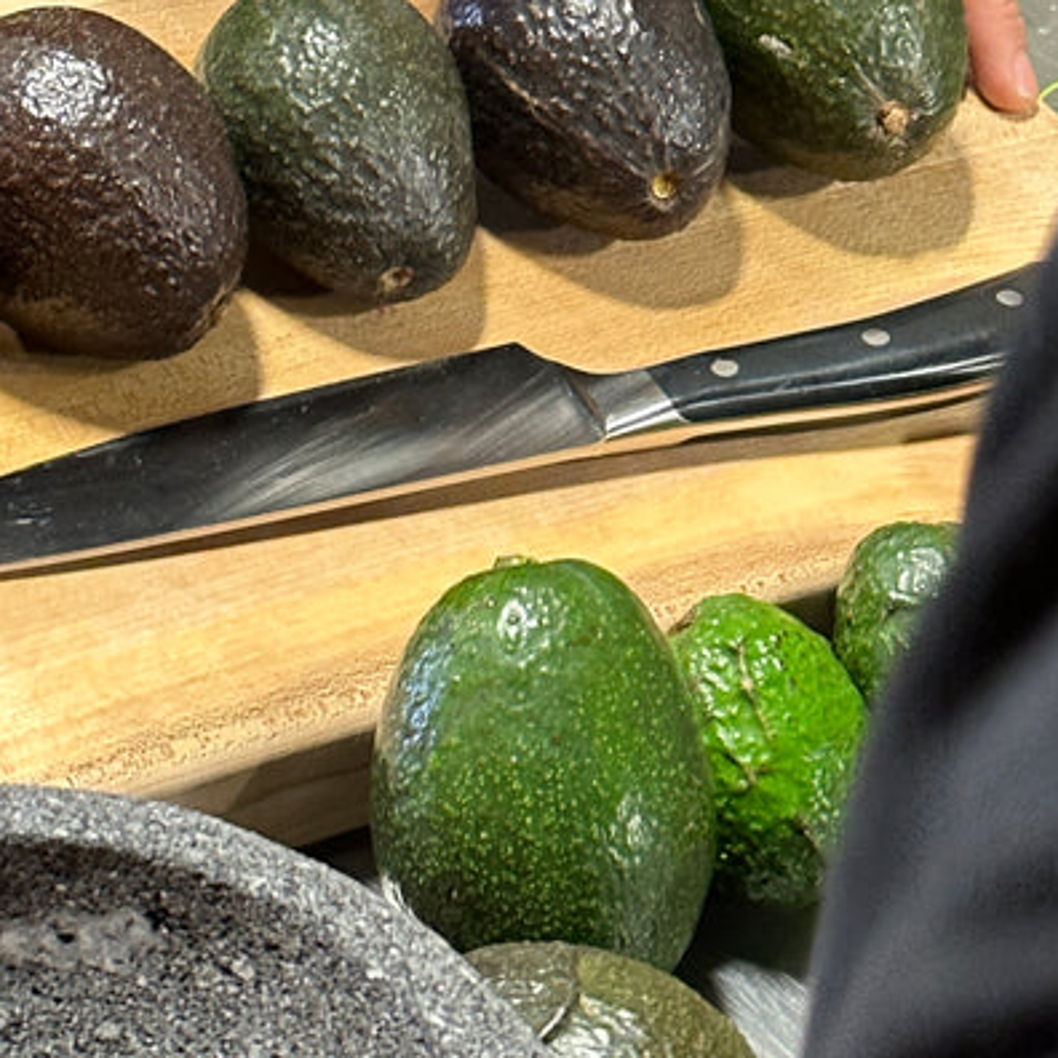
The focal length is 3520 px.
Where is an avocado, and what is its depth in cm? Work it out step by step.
Location: (546, 768)
Endpoints: (492, 570), (589, 944)
Size in the image = √((589 − 492)² + (944 − 570)²) = 386 px
Real size ≈ 8.2 cm
Depth = focal length × real size / size in the image = 3520 × 8.2 / 386 = 74.8 cm
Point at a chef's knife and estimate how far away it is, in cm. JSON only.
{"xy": [426, 436], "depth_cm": 89.2}
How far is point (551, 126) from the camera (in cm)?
94.2
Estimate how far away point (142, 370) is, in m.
0.93
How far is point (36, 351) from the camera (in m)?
0.93
